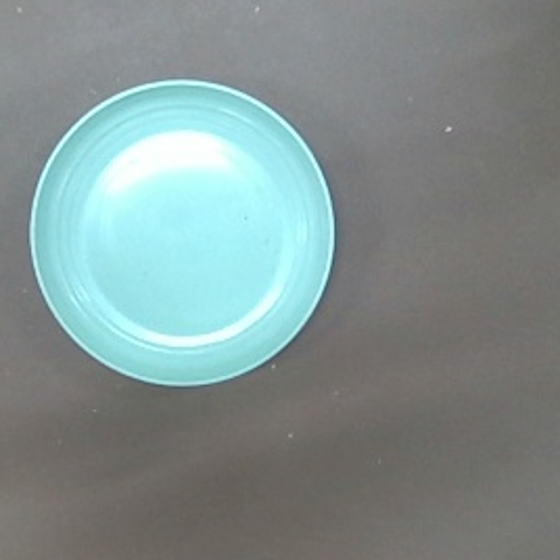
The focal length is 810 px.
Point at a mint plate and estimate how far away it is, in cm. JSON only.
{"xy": [182, 232], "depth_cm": 54.6}
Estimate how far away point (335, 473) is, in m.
0.579
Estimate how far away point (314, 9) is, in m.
0.526
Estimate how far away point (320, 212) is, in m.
0.528
